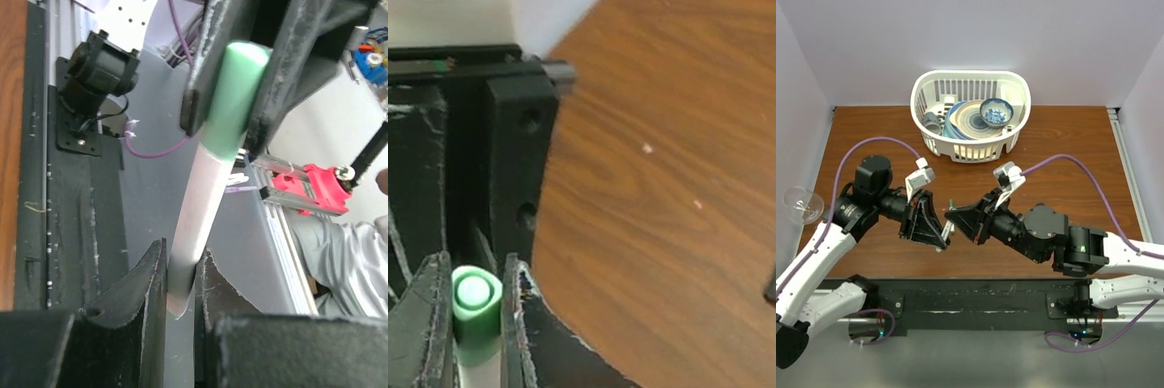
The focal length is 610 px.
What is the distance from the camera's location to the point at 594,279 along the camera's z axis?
1.781 feet

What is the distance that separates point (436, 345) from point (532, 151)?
0.342ft

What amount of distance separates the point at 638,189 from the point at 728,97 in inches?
4.68

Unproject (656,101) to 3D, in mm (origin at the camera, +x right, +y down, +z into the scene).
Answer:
(71, -91, 616)

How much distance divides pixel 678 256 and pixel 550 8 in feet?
1.248

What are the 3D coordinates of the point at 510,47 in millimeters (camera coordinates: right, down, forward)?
(-22, -45, 186)

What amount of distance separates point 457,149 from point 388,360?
0.110 metres

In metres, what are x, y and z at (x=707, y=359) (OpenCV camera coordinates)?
(0.092, 0.124, 0.472)

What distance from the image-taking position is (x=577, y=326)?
52.5 cm

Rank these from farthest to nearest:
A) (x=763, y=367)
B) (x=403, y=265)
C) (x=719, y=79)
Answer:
1. (x=719, y=79)
2. (x=763, y=367)
3. (x=403, y=265)

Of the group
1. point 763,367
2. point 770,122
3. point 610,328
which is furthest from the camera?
point 770,122

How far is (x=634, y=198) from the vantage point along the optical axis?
0.570m

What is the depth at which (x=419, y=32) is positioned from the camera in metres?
0.171

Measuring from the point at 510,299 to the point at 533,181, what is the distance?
82 millimetres

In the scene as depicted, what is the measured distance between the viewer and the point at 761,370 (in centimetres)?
45.5

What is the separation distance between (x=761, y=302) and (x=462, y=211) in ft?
1.119

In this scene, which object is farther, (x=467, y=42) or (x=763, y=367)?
(x=763, y=367)

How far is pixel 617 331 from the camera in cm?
51.0

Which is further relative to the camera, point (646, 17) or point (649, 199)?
point (646, 17)

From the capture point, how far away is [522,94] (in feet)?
0.581

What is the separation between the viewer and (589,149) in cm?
61.9

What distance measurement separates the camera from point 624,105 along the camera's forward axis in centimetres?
63.0

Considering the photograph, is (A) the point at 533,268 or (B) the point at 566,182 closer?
(A) the point at 533,268
